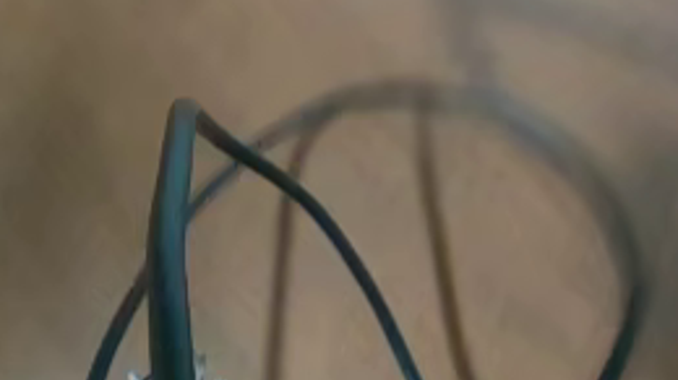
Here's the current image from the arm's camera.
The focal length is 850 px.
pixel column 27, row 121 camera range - 12.0 inches
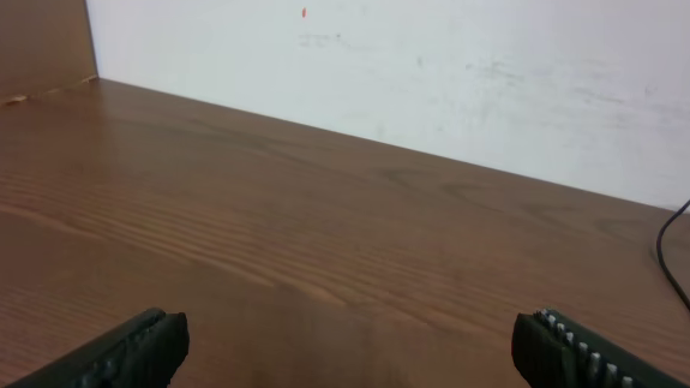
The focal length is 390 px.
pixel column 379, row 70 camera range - 22.5 inches
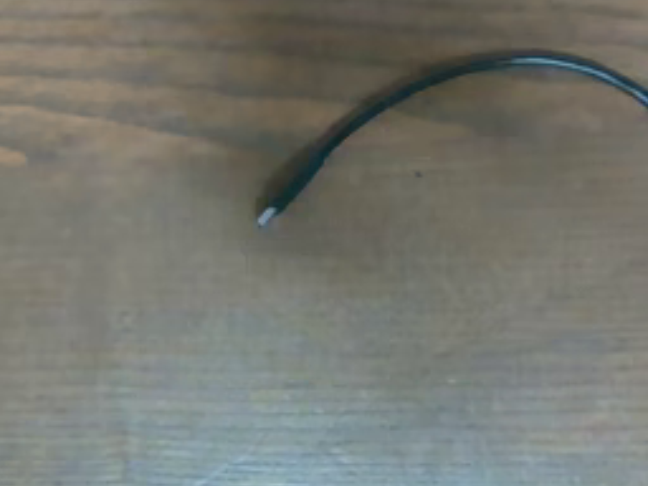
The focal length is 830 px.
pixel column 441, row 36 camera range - 11.7 inches
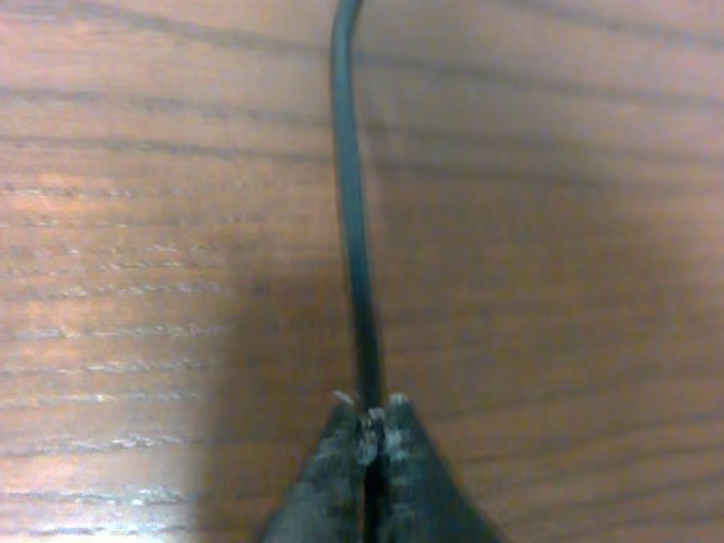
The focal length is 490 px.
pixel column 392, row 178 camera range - 4.8 inches
